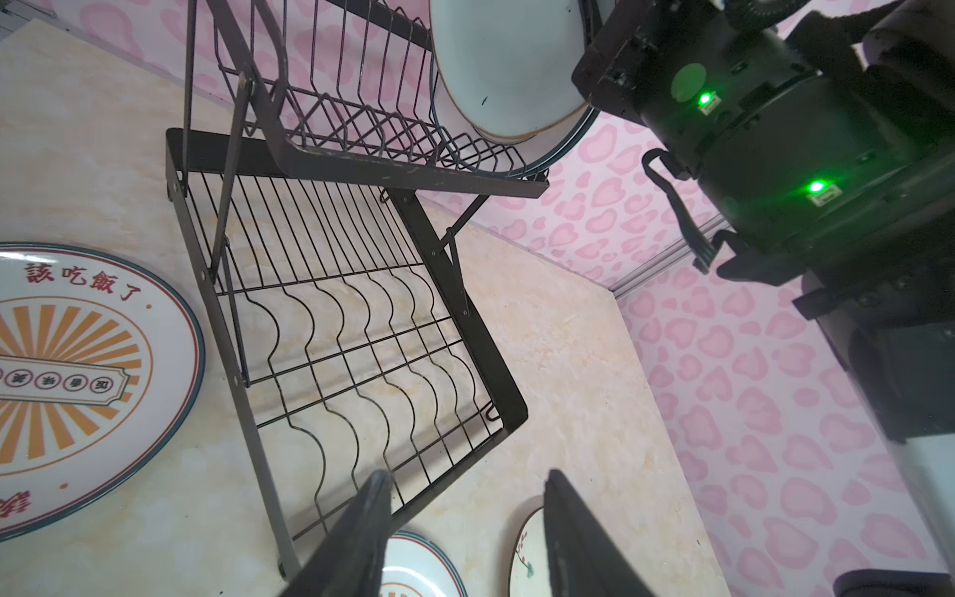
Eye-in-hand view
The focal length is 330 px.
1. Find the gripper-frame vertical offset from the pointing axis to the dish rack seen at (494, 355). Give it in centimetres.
down 18.3
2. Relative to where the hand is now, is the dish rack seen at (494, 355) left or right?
right
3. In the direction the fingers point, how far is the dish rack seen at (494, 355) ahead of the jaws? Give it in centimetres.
30.9
